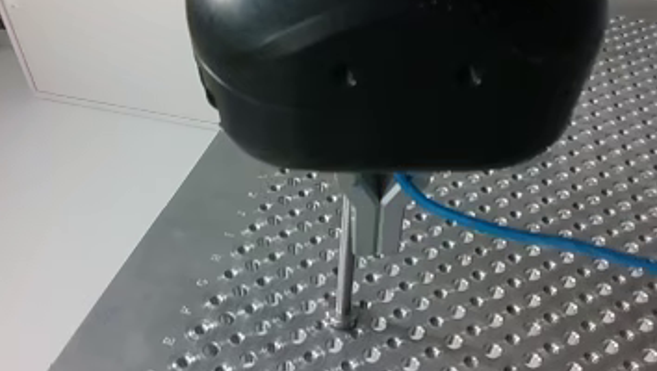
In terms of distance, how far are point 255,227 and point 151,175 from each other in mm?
1195

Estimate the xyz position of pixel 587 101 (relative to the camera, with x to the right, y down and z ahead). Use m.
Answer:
(0.222, -0.072, 0.487)

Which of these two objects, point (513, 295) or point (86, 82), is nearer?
point (513, 295)

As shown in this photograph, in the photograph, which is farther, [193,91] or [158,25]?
[193,91]

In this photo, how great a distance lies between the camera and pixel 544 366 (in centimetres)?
28.8

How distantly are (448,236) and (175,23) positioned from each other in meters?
1.25

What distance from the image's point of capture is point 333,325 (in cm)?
30.3

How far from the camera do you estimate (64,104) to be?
1.71 m

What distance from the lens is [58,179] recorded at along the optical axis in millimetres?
1460

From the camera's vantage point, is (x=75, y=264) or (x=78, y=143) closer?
(x=75, y=264)

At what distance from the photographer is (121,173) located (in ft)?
4.86

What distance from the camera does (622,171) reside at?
1.358ft

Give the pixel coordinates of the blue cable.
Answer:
[528, 240]

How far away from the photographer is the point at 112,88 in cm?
162.4

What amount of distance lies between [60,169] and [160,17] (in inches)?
18.66

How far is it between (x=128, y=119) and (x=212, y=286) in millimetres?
1452

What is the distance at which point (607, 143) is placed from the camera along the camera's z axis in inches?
17.33

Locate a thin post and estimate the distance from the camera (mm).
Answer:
(346, 268), 278 mm

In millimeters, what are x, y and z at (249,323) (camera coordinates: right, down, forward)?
(-43, 75, 303)
